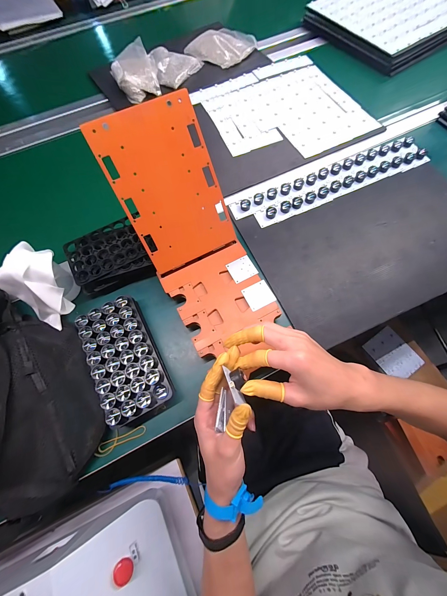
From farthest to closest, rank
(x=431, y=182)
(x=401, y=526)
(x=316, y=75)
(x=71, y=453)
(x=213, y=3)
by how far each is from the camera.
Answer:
(x=213, y=3)
(x=316, y=75)
(x=431, y=182)
(x=401, y=526)
(x=71, y=453)

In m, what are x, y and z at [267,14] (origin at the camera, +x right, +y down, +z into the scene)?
(0.212, -1.361, 1.116)

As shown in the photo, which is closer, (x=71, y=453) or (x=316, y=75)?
(x=71, y=453)

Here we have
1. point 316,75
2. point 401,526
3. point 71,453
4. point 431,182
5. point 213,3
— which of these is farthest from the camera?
point 213,3

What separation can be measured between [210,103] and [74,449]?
32.95 inches

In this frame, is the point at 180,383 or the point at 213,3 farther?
the point at 213,3

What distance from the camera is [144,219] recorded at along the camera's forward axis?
38.0 centimetres

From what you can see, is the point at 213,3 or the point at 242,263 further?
the point at 213,3

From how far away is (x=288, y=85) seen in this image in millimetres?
653

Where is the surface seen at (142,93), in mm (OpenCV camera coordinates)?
(-226, -570, 648)

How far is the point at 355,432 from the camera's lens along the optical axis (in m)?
0.810

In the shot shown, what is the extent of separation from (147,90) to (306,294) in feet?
2.336

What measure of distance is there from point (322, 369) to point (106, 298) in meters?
0.406

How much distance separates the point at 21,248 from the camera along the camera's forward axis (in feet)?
1.212

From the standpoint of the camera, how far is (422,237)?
47.9 cm

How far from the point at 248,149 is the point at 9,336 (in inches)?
25.18

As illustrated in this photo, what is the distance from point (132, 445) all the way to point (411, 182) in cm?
76.6

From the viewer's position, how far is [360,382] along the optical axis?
10.50 inches

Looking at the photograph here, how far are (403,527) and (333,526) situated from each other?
141mm

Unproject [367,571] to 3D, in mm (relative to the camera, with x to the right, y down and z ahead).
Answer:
(170, 324, 275)

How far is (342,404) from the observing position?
0.261m

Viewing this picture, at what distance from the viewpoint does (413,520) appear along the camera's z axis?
668mm

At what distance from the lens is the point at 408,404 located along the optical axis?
0.283 meters
